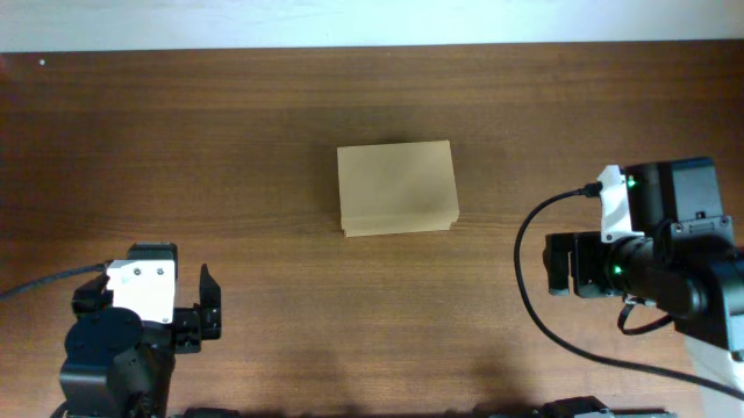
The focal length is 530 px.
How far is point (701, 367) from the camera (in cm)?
39.0
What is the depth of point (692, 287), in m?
0.368
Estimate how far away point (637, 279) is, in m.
0.463
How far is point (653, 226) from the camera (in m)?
0.439
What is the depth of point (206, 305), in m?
0.570
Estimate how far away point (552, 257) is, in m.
0.557
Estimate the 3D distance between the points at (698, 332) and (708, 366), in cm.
2.5
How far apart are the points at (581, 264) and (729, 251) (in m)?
0.169
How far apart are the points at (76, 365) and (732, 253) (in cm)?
48.0
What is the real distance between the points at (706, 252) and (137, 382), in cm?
44.7
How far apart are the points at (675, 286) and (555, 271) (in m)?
0.179
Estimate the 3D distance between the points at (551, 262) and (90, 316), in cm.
43.7
